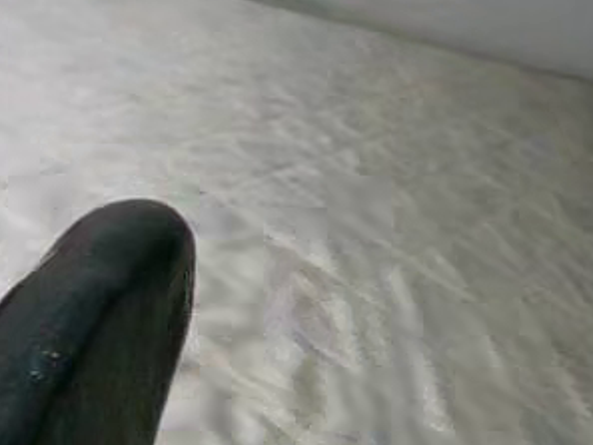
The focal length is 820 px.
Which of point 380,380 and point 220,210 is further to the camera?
point 220,210

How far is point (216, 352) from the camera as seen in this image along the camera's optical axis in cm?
66.9

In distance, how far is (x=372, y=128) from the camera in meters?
1.10

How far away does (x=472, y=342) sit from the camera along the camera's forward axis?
0.76 m

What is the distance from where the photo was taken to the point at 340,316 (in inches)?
29.29

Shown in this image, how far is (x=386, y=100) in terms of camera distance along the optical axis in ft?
3.94

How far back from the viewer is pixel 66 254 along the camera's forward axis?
0.284ft

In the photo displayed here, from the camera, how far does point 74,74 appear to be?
3.330ft

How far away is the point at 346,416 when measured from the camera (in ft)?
2.11

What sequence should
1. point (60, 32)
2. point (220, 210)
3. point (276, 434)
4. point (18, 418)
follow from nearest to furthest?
point (18, 418) < point (276, 434) < point (220, 210) < point (60, 32)

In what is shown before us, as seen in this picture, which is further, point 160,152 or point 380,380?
point 160,152

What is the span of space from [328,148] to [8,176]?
0.38 metres

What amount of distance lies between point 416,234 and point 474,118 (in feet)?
1.36

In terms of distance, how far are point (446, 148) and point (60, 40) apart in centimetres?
52.9

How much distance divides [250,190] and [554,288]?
0.35 metres

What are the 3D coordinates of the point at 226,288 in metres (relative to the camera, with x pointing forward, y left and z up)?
(0.740, 0.061, -0.059)

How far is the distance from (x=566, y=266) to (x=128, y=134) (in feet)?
1.72

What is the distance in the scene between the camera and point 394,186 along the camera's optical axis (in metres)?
0.98

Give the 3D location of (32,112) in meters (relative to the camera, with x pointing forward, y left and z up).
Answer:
(0.914, 0.281, 0.119)

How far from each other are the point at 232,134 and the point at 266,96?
0.14 metres

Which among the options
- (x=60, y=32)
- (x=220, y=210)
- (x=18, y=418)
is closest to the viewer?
(x=18, y=418)

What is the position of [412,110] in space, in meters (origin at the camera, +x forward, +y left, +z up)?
(1.201, -0.175, 0.168)

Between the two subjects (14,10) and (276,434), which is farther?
(14,10)
